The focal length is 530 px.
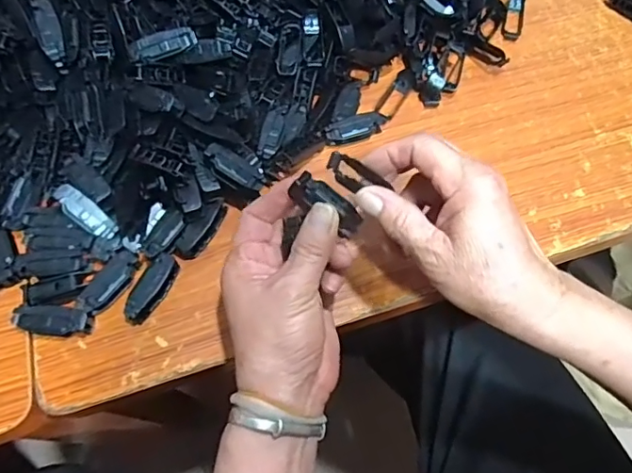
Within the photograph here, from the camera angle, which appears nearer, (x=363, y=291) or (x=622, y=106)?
(x=363, y=291)

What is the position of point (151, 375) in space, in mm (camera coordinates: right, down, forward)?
(-109, 91, 373)

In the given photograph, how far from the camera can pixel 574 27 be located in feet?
1.572

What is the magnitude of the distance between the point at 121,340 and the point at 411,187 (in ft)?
0.733

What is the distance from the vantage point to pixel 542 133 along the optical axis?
0.435m

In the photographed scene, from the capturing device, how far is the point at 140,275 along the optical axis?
39.3 centimetres

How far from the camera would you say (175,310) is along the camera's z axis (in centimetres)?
38.7

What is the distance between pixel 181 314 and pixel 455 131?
0.264 metres

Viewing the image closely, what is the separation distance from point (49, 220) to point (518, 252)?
33.0 centimetres

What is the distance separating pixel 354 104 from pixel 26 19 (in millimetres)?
256

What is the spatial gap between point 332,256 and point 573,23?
14.18 inches

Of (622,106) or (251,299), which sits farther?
(622,106)

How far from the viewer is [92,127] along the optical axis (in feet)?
1.252

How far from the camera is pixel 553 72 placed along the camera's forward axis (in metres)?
0.461

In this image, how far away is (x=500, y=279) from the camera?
275 millimetres

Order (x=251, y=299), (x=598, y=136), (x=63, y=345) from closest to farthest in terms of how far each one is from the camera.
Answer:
(x=251, y=299) < (x=63, y=345) < (x=598, y=136)

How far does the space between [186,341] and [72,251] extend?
0.345 feet

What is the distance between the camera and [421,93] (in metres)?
0.451

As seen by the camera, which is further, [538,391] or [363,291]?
[538,391]

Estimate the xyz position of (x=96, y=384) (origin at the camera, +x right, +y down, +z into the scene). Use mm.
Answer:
(-144, 96, 372)

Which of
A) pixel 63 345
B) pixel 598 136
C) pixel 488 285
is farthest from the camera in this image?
pixel 598 136

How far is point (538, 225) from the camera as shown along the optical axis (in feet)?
1.326

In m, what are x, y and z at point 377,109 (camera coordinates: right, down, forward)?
(0.054, -0.111, 0.448)
